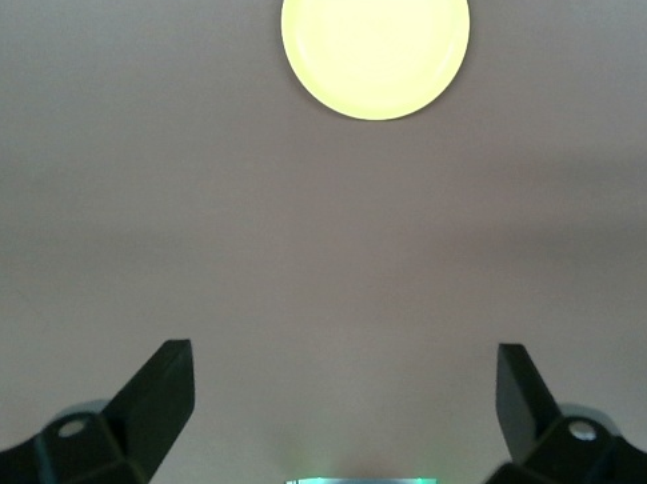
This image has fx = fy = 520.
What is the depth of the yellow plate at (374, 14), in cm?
51.2
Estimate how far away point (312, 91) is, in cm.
52.3
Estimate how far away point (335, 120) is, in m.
0.541
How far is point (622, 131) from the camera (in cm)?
54.8
